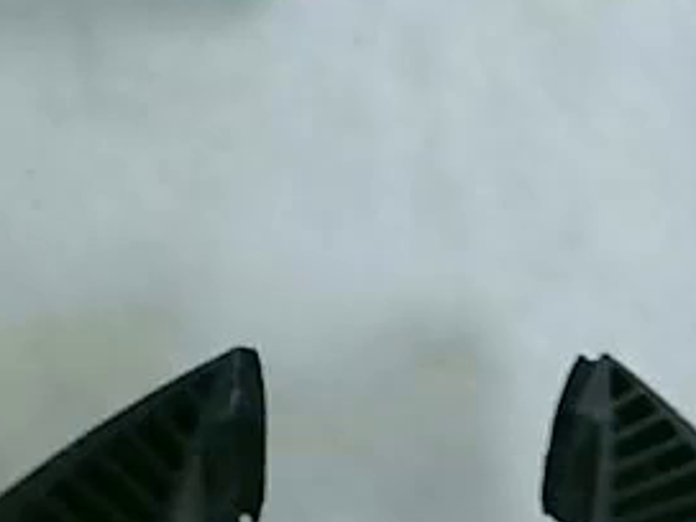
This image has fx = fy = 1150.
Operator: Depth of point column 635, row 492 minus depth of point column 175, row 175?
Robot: around -56 millimeters
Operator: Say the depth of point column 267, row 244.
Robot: around 163 millimeters
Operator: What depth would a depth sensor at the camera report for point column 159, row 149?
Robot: around 164 millimeters
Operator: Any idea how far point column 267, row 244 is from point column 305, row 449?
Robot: around 29 millimeters
